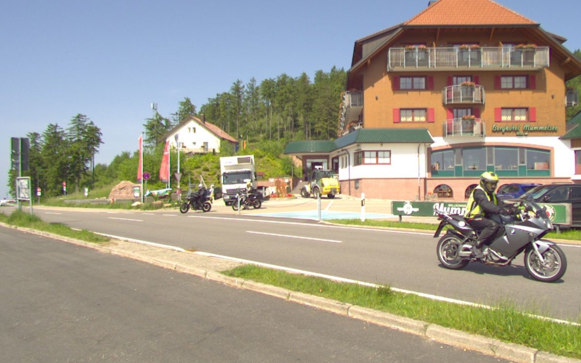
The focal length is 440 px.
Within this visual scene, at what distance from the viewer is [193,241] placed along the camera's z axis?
40.2 ft

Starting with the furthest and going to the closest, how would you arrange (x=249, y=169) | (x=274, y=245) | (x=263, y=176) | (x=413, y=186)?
1. (x=263, y=176)
2. (x=413, y=186)
3. (x=249, y=169)
4. (x=274, y=245)

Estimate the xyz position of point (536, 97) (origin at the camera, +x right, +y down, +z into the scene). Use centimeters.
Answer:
(2219, -739, 3747)

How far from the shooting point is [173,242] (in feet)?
39.6

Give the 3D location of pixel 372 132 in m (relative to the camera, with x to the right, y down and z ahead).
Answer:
(7.17, -4.14, 37.46)

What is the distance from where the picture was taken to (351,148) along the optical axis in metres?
39.5

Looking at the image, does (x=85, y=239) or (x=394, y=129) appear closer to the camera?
(x=85, y=239)

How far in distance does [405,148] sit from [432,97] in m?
5.49

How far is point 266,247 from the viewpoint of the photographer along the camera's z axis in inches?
417

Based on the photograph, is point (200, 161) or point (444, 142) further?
point (200, 161)

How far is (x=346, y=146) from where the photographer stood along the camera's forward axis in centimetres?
3951

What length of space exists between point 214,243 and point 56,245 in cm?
421

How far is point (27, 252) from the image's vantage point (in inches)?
419

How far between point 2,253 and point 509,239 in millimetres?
10863

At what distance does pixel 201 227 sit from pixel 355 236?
6.56 metres

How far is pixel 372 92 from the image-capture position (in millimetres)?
38973

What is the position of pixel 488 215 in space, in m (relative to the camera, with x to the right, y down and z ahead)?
(3.16, 0.53, 6.72)

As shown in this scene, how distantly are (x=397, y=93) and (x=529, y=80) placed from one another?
1203 cm

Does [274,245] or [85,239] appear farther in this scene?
[85,239]

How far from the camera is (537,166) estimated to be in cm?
3803

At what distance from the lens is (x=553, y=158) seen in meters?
37.3

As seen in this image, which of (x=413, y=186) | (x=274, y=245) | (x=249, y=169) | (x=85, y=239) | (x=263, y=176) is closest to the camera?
(x=274, y=245)

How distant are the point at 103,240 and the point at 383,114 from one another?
3081 centimetres
